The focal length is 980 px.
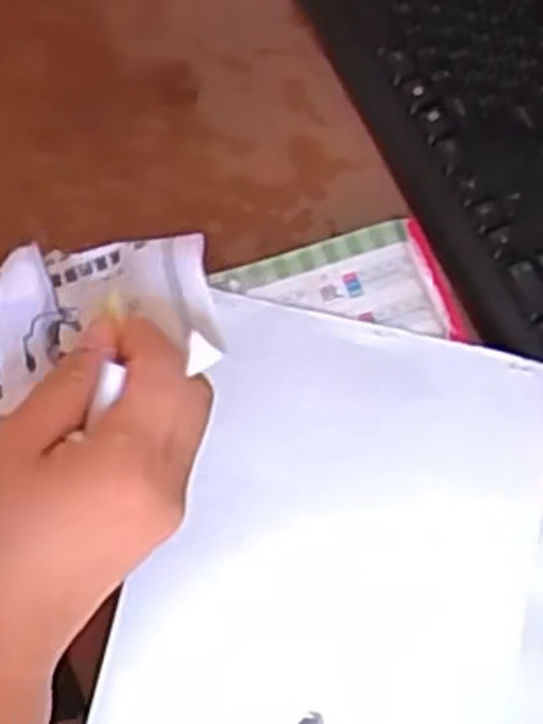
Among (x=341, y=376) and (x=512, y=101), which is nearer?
(x=341, y=376)

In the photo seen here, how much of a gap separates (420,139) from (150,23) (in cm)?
19.9

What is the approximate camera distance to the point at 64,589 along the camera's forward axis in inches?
12.37

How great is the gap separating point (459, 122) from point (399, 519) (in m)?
0.25

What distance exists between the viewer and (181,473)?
0.34 meters

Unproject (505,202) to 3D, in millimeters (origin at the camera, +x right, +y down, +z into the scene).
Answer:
(142, -97, 591)

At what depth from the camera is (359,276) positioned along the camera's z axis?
0.57 m

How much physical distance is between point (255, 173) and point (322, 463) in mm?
192

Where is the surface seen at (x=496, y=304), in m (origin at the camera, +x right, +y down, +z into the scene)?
(0.133, -0.034, 0.579)

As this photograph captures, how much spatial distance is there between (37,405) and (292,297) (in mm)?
256

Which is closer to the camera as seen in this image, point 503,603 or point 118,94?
point 503,603

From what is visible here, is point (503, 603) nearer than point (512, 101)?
Yes

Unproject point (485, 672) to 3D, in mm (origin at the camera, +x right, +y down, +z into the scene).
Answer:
(113, 162, 532)

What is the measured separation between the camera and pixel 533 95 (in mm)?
614

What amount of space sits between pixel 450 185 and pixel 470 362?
0.379ft

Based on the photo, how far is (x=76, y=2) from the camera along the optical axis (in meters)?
0.64

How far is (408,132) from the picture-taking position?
611 millimetres

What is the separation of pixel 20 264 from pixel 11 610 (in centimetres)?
11.6

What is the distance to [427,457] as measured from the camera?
1.772 ft

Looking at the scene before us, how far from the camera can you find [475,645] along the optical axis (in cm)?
53.3

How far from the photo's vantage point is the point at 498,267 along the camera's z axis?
0.58 meters
